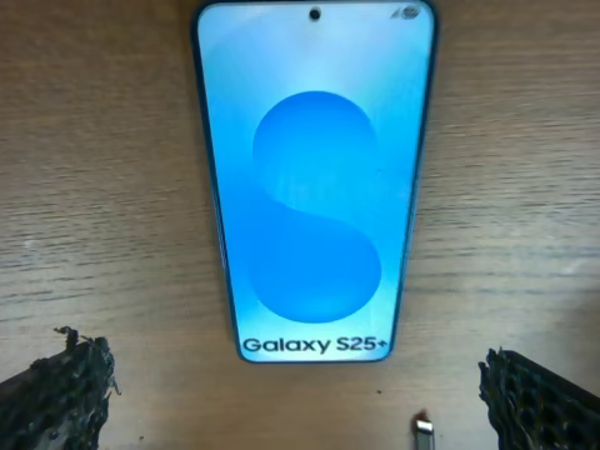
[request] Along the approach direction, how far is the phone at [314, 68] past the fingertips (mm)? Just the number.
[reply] 67
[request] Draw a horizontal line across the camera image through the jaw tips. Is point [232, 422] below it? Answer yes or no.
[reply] Yes.
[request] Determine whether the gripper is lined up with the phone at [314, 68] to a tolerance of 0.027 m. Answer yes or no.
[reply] No.
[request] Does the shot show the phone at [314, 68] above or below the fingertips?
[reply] Above.
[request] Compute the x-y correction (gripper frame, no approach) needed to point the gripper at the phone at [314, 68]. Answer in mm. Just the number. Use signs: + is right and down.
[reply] [4, -61]
